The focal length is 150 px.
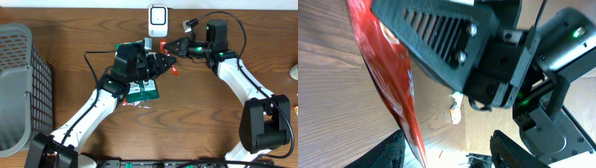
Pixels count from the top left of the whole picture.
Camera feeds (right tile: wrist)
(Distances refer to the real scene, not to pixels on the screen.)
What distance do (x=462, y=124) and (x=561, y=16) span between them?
2.301ft

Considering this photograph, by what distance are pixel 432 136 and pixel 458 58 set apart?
0.46 metres

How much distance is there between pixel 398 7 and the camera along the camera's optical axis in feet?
0.27

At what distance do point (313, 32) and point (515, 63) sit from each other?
280 millimetres

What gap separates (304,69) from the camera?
0.694ft

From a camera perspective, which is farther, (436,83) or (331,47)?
(436,83)

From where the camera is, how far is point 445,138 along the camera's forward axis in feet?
2.01

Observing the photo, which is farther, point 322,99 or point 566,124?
point 322,99

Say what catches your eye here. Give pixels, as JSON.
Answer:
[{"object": "sachet", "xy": [387, 75]}]

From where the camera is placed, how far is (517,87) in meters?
0.11

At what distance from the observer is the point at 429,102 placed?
51.0cm

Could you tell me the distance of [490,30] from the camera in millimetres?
111

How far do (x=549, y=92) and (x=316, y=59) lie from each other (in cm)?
32.2

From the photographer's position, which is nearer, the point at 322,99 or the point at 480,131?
the point at 322,99

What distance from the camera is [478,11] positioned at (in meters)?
0.10

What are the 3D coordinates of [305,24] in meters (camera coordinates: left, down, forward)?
(0.204, -0.084, 0.215)

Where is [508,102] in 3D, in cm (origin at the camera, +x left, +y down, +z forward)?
(-4.3, 1.3, 10.8)

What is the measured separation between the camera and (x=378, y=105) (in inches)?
12.81
